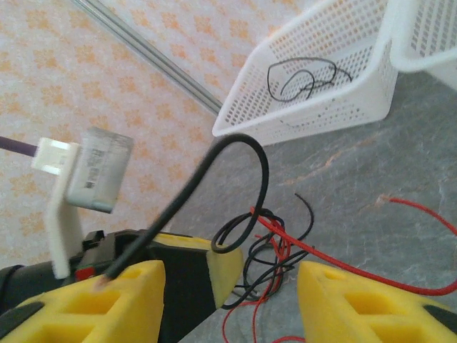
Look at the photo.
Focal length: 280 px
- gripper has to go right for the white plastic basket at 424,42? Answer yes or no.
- yes
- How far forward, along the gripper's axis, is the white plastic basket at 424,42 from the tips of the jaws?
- 26.5 centimetres ahead.
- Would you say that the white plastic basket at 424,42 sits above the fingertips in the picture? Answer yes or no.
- Yes.
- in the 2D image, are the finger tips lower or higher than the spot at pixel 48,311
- The finger tips are higher in the 2D image.
